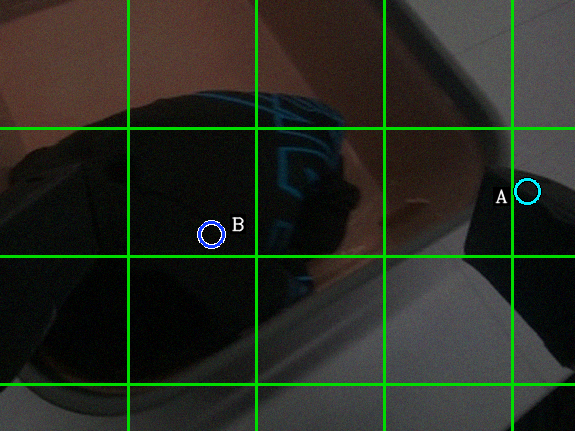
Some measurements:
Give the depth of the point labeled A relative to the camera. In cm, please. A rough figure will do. 8 centimeters
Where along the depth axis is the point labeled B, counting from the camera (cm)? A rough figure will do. 11 centimeters
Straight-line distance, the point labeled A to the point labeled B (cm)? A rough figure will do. 8 centimeters
